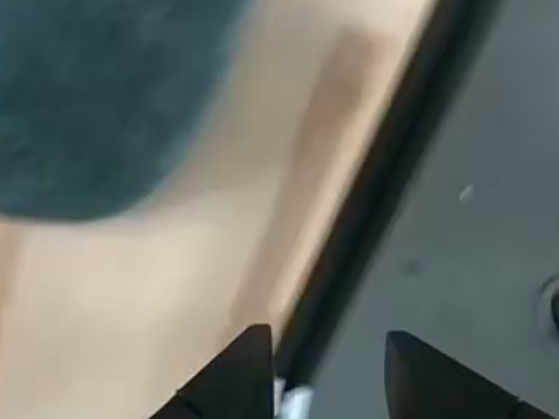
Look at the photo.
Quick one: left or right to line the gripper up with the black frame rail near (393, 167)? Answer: right
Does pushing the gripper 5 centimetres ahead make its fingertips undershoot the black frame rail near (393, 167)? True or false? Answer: true
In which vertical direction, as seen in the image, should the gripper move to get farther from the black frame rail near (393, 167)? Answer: down
